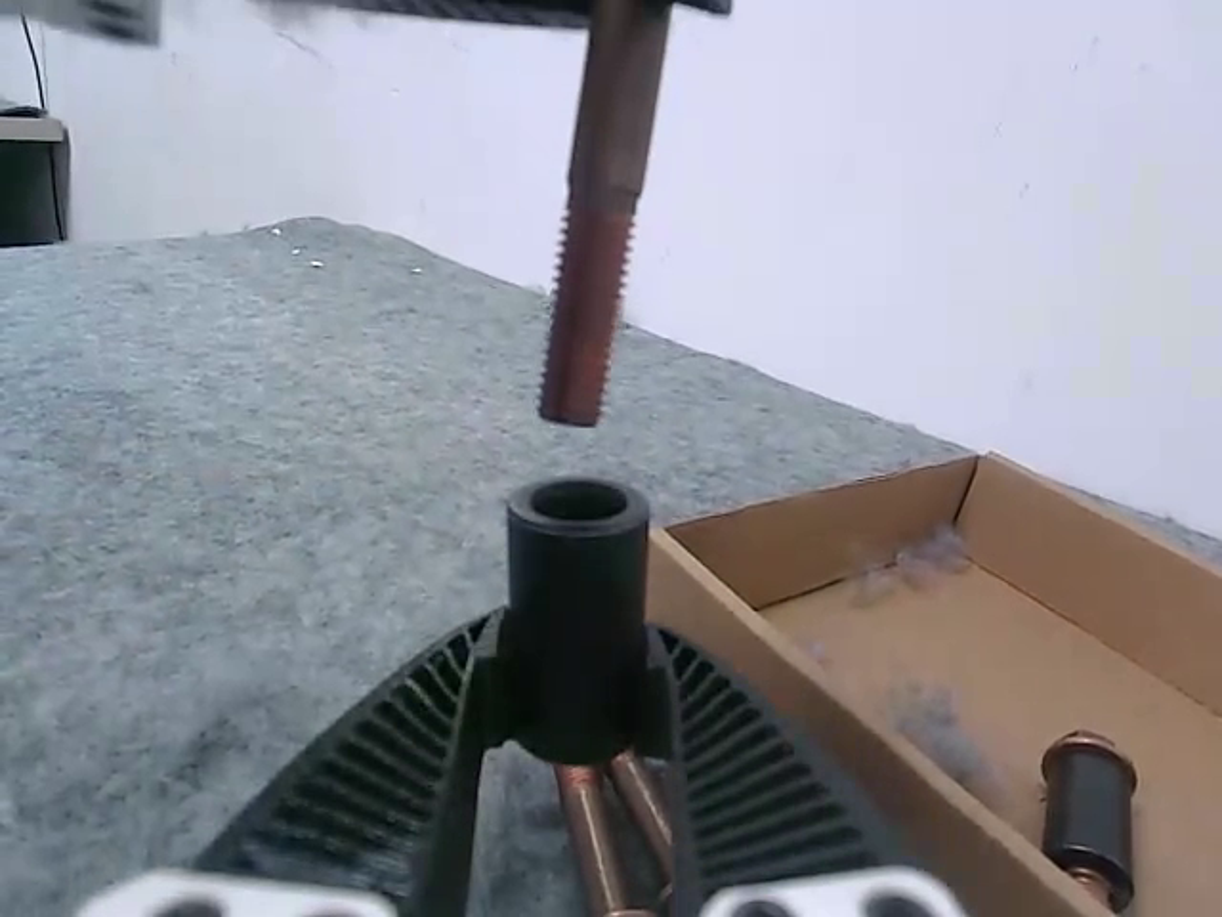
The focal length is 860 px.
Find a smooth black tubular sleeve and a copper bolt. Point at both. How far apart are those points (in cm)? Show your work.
Smooth black tubular sleeve: at (569, 650), depth ~ 11.7 cm
Copper bolt: at (625, 52), depth ~ 9.8 cm
Offset across the image ~ 7.3 cm
Depth offset = 11.7 - 9.8 = 1.9 cm
Total distance = sqrt(offset across the image**2 + depth offset**2) = sqrt(7.3**2 + 1.9**2) = 7.5 cm
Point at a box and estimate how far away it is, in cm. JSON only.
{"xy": [1079, 621], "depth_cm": 31.6}
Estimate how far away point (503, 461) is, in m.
0.38
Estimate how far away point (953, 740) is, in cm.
25.6
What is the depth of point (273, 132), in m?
0.80
